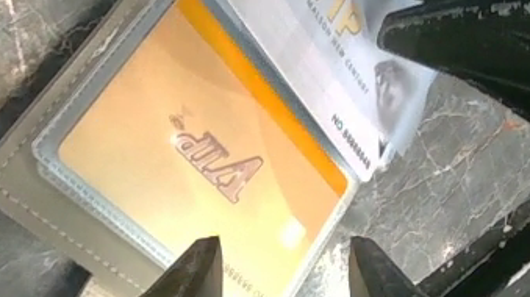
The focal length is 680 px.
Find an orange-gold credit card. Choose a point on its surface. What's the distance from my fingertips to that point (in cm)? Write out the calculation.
Where the fingertips would meet: at (284, 255), depth ≈ 14.9 cm
Orange-gold credit card: at (188, 146), depth ≈ 17.8 cm
Forward = object depth − fingertip depth = 17.8 − 14.9 = 2.9 cm
Right of the fingertips ≈ -2.6 cm
Down from the fingertips ≈ -2.5 cm
Distance = √(forward² + right² + down²) = √(2.9² + (-2.6)² + (-2.5)²) = 4.6 cm
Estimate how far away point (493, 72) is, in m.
0.194
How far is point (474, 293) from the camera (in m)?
0.306
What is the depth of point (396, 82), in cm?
22.1
